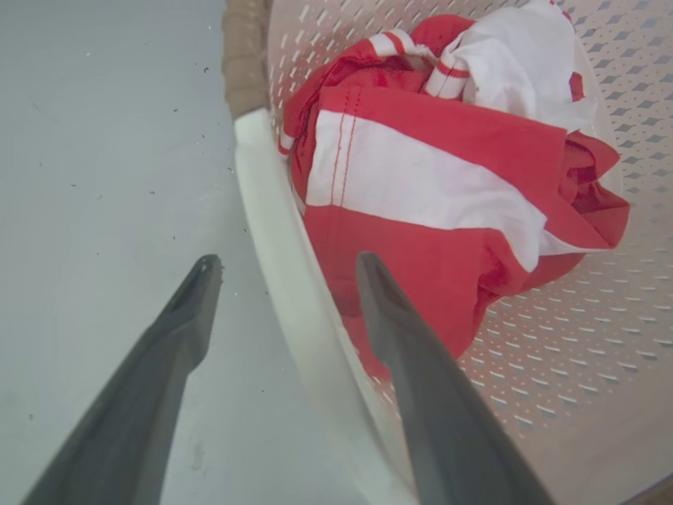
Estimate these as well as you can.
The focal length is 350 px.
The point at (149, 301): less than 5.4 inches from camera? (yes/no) no
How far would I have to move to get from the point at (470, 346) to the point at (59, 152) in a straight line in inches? approx 12.0 inches
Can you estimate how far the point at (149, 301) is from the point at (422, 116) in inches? About 8.2 inches.
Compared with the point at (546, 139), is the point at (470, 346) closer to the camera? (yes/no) no
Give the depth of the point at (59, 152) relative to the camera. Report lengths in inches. That's 8.1 inches.
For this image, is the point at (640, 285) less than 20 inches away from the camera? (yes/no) yes
